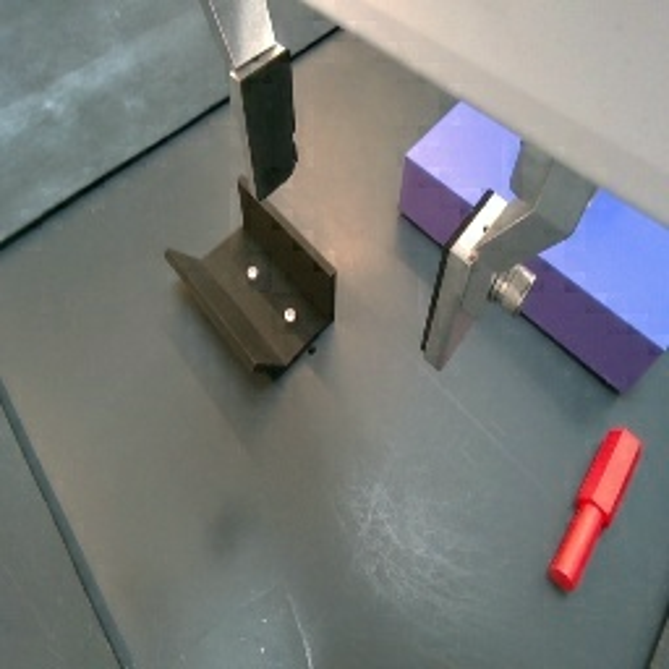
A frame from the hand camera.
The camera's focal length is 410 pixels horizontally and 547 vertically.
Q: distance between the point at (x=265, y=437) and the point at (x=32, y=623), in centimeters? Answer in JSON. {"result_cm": 15.8}
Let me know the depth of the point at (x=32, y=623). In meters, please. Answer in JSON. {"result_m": 0.231}
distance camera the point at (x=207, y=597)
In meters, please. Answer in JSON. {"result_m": 0.261}
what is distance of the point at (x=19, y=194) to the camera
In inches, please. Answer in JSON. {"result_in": 15.4}
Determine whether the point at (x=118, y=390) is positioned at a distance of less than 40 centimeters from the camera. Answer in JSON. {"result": true}
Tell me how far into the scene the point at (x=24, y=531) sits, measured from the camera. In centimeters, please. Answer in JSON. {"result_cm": 26.1}
